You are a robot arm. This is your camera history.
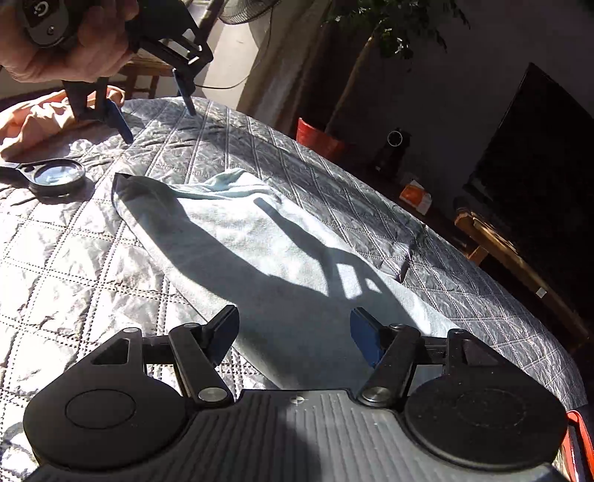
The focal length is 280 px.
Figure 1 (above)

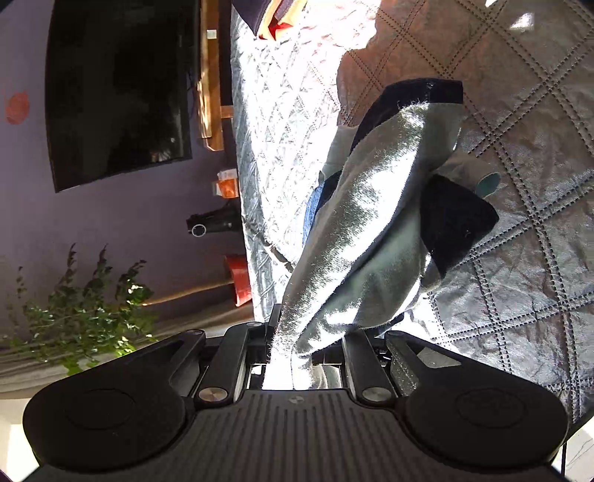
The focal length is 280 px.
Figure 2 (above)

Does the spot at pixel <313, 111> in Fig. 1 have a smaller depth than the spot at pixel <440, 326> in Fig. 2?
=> no
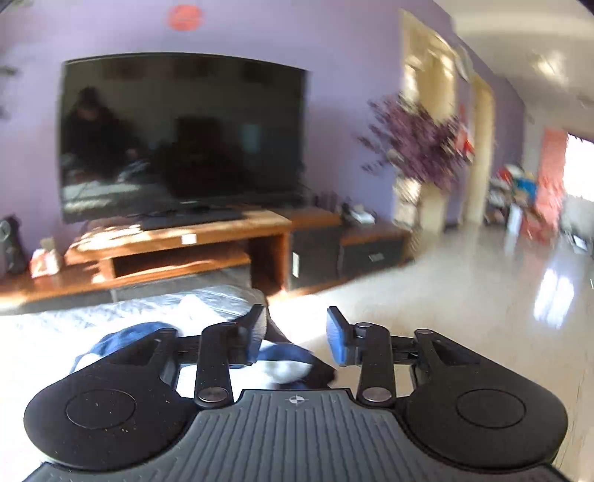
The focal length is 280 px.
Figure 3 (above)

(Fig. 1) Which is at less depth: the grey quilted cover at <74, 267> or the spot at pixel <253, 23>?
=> the grey quilted cover at <74, 267>
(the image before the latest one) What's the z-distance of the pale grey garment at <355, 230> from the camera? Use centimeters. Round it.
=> approx. 8 centimeters
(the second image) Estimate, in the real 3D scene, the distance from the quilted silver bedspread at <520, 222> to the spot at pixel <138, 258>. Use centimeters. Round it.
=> approx. 131 centimeters
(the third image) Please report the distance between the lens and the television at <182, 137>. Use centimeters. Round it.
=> approx. 92 centimeters
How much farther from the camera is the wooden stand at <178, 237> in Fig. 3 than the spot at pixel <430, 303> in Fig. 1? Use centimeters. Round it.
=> 56 centimeters
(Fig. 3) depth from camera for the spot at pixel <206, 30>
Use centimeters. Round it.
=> approx. 91 centimeters
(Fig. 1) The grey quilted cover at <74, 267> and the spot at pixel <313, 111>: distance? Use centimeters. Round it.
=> approx. 111 centimeters
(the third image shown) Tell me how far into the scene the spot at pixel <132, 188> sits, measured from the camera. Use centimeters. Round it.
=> approx. 88 centimeters
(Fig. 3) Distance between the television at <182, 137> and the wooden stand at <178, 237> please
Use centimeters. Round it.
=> approx. 39 centimeters
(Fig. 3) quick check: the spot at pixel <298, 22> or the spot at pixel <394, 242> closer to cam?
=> the spot at pixel <298, 22>
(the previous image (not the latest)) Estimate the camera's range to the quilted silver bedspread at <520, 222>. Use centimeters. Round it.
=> approx. 13 centimeters
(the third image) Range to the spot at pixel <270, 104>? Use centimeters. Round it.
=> approx. 106 centimeters
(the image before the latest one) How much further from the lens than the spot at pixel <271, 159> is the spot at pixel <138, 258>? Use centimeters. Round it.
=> approx. 75 centimeters
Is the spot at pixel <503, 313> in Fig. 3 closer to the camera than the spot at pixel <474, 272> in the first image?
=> no
